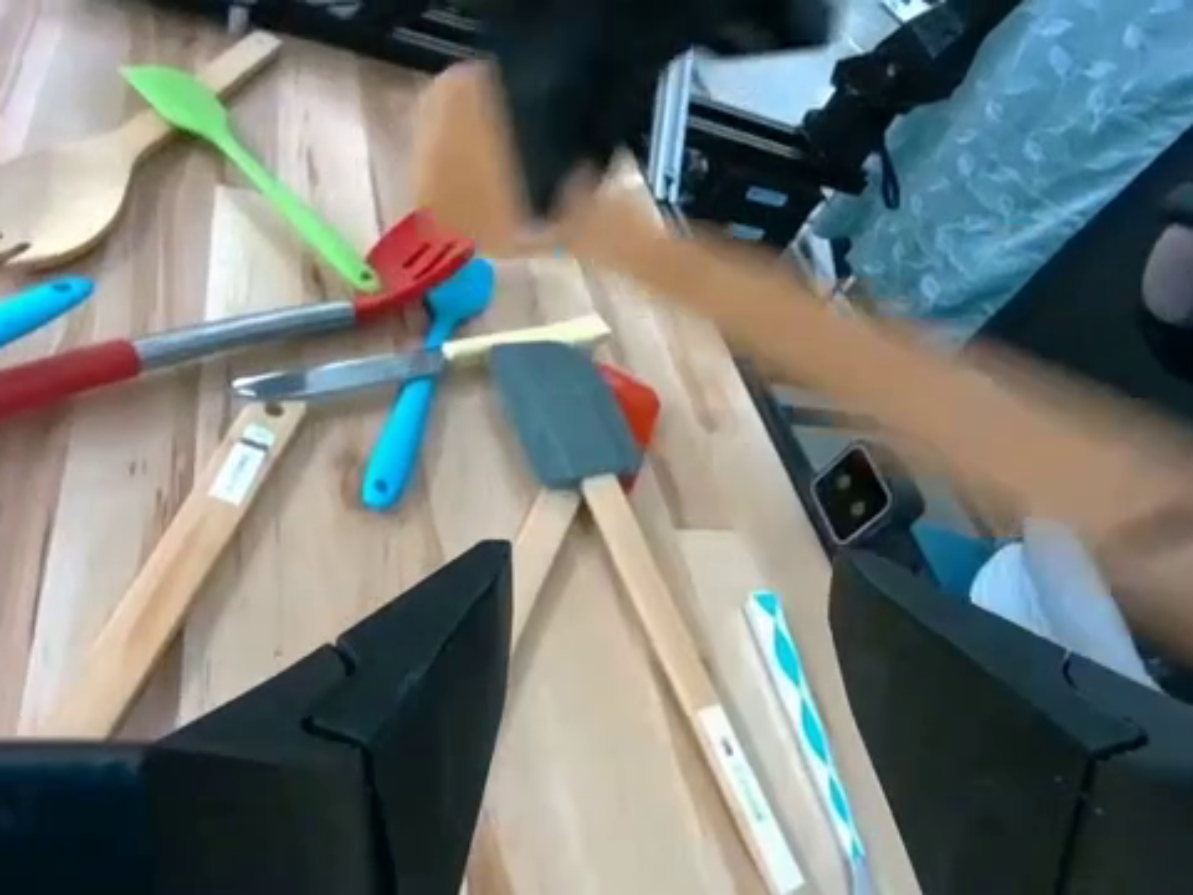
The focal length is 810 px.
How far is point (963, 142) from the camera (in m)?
2.487
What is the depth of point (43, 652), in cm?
26.0
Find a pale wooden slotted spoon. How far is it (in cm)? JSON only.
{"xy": [23, 215], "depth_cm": 36.7}
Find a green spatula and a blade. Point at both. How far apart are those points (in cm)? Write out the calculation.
Green spatula: at (182, 100), depth ≈ 46.6 cm
Blade: at (341, 376), depth ≈ 37.7 cm
Difference in the image plane ≈ 21.0 cm
Depth difference = 46.6 - 37.7 = 8.9 cm
Distance = sqrt(difference in the image plane^2 + depth difference^2) = sqrt(21.0^2 + 8.9^2) = 22.8 cm
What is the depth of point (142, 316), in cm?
36.5
